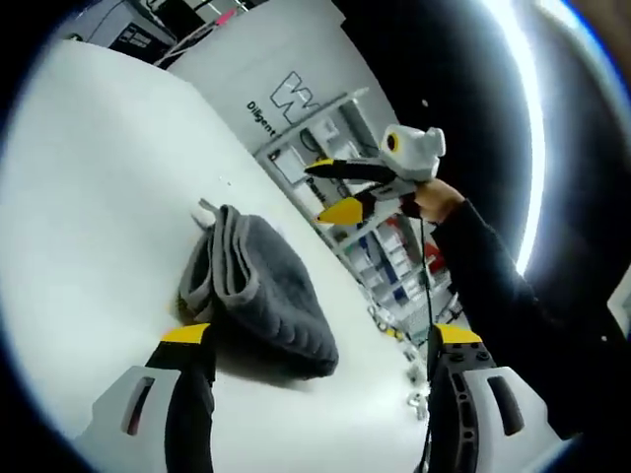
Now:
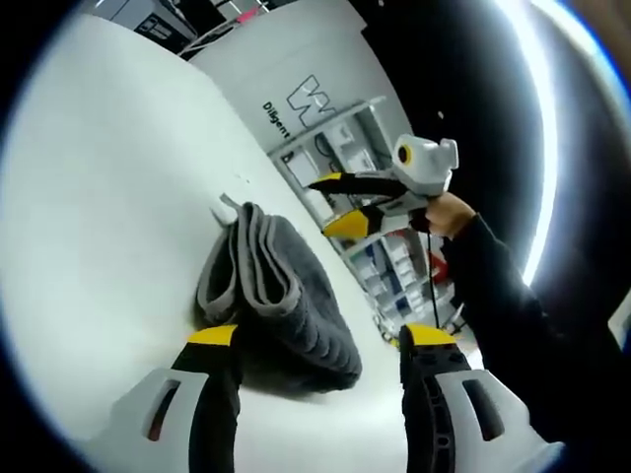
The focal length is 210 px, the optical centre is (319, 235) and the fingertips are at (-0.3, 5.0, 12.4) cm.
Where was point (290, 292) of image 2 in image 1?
[250, 283]
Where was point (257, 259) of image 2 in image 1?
[229, 256]
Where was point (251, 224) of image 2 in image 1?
[226, 225]
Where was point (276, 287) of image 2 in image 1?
[242, 279]
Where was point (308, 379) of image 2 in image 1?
[285, 367]
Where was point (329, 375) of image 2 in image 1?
[306, 362]
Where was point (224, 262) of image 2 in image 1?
[203, 261]
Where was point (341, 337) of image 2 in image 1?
[310, 323]
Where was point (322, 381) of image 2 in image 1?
[299, 368]
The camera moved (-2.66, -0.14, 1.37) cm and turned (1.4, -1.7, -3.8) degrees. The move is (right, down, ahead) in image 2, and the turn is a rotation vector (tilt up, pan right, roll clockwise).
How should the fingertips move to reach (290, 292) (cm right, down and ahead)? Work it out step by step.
Match in image 1: (250, 283)
Lens distortion: too large to triangulate
Estimated depth ~ 11.8 cm
Right of the camera = (x - centre x) * depth / focal length = (290 - 319) * 11.8 / 210 = -1.6 cm
Down from the camera = (y - centre y) * depth / focal length = (292 - 235) * 11.8 / 210 = 3.2 cm
Offset = (right, down, depth) - fingertips = (-1.6, 3.2, 11.8) - (-0.3, 5.0, 12.4) = (-1.3, -1.8, -0.6) cm
Between the fingers? maybe
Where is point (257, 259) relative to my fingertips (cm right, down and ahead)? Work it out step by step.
Match in image 1: (229, 256)
Lens distortion: too large to triangulate
Estimated depth ~ 16.3 cm
Right of the camera = (x - centre x) * depth / focal length = (257 - 319) * 16.3 / 210 = -4.8 cm
Down from the camera = (y - centre y) * depth / focal length = (259 - 235) * 16.3 / 210 = 1.9 cm
Offset = (right, down, depth) - fingertips = (-4.8, 1.9, 16.3) - (-0.3, 5.0, 12.4) = (-4.5, -3.1, 3.9) cm
Between the fingers? no
